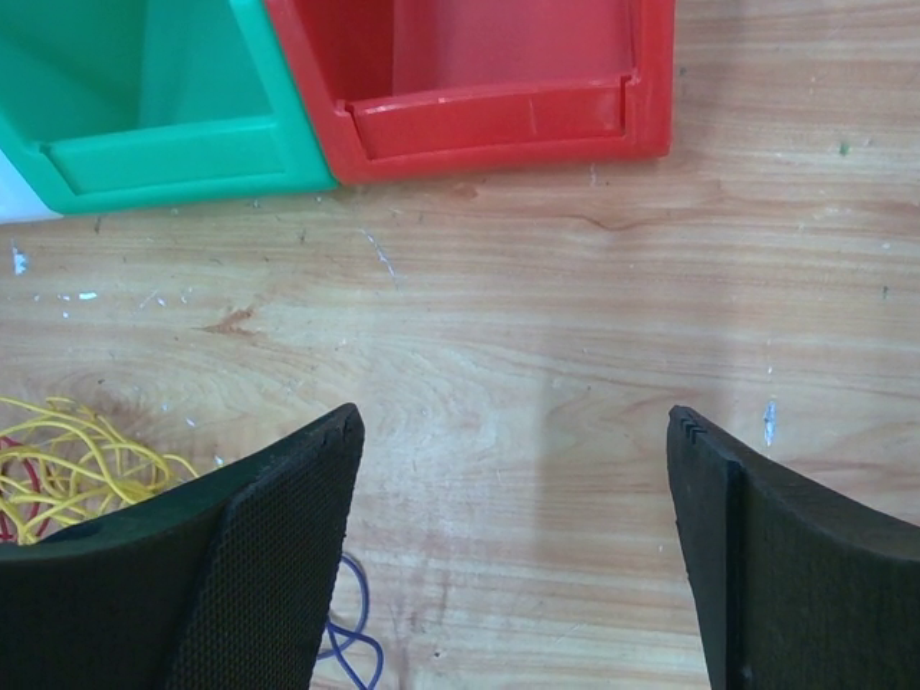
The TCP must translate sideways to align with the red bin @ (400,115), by 0.041 meters left.
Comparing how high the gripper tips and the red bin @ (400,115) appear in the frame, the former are lower.
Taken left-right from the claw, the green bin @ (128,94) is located 0.176 meters left.
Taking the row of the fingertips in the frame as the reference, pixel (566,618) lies below it.
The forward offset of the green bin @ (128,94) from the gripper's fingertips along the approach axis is 0.175 meters.
